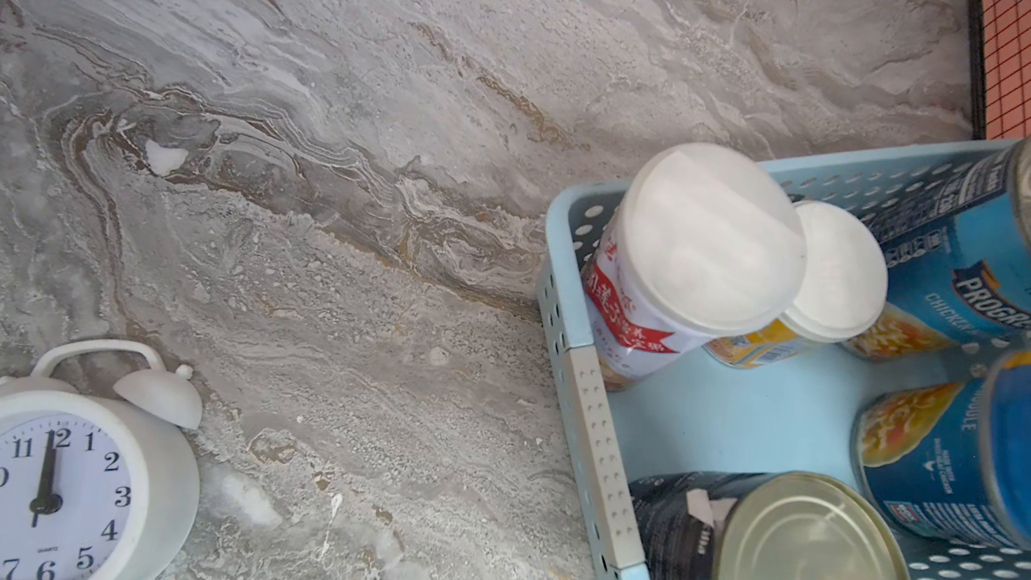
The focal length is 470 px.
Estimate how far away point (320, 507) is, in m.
0.23
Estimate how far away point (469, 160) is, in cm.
28.5
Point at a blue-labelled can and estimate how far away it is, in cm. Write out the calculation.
Position in the image: (1030, 247)
Opposite edges: (980, 161), (1011, 334)
Size in pixels = √((1011 − 980)² + (334 − 161)²) = 176 px
True size ≈ 7.7 cm
Distance from the camera = focal length × true size / size in pixels = 470 × 7.7 / 176 = 20.6 cm
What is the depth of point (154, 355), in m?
0.23
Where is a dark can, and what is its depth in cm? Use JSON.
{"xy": [741, 536], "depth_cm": 15.4}
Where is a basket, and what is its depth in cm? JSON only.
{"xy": [713, 417], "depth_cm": 27.6}
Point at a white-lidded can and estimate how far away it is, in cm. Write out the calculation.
Position in the image: (694, 270)
Opposite edges: (643, 166), (718, 336)
Size in pixels = √((718 − 643)² + (336 − 166)²) = 186 px
True size ≈ 5.9 cm
Distance from the camera = focal length × true size / size in pixels = 470 × 5.9 / 186 = 14.9 cm
